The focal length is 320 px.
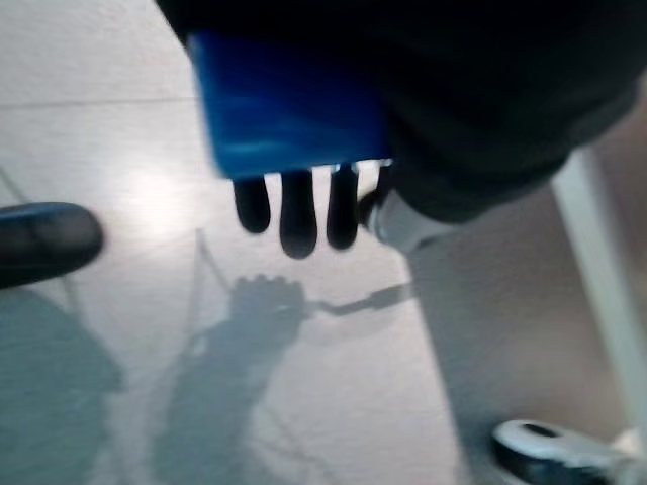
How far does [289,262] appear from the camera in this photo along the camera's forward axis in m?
0.393

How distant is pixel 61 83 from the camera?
341 millimetres

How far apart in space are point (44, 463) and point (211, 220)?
27.3cm

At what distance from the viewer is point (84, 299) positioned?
317 mm

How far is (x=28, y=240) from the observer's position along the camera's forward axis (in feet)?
0.963

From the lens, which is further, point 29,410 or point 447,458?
point 447,458

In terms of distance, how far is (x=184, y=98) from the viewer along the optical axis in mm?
388

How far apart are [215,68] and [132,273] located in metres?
0.327

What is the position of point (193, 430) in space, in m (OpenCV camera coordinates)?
(-0.139, 0.173, 0.323)

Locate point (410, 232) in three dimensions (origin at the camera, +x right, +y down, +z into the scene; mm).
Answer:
(28, -10, 113)

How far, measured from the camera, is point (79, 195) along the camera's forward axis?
1.092 feet

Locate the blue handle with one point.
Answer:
(288, 105)

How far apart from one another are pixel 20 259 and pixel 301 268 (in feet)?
0.885

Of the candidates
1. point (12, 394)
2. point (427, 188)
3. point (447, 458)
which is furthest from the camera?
point (447, 458)

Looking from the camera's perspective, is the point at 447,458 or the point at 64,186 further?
the point at 447,458

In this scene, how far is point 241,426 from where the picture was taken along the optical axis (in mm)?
334

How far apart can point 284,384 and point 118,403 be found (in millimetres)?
161

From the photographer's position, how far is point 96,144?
1.134 feet
